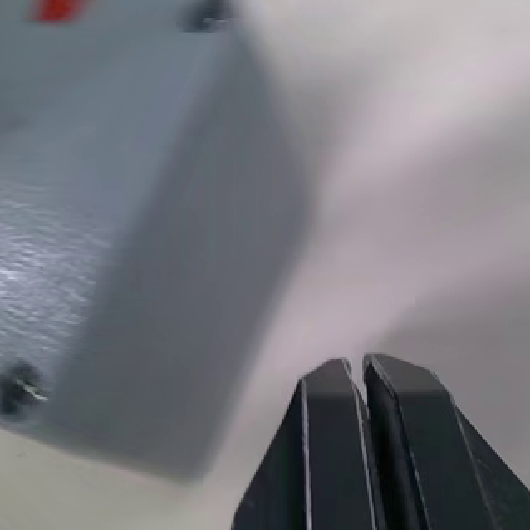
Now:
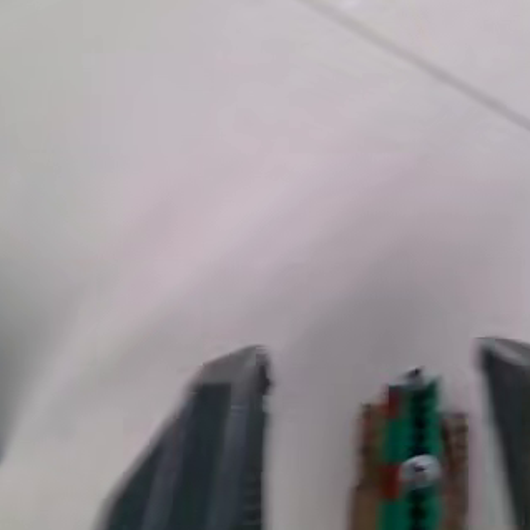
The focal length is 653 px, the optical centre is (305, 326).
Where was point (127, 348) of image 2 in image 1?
out of view
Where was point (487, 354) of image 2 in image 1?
on the gripper
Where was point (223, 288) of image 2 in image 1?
out of view
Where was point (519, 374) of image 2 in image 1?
on the gripper
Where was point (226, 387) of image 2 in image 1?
on the gripper
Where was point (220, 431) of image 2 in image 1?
on the gripper
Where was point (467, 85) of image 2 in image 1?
out of view
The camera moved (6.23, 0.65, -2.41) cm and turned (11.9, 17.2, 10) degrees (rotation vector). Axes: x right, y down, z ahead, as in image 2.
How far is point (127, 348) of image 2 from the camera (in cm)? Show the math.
Same point in image 1: out of view, so can't triangulate
Estimated depth ≈ 17.1 cm
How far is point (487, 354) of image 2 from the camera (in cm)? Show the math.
Same point in image 1: it moves with the camera, so can't triangulate
Estimated depth ≈ 10.0 cm
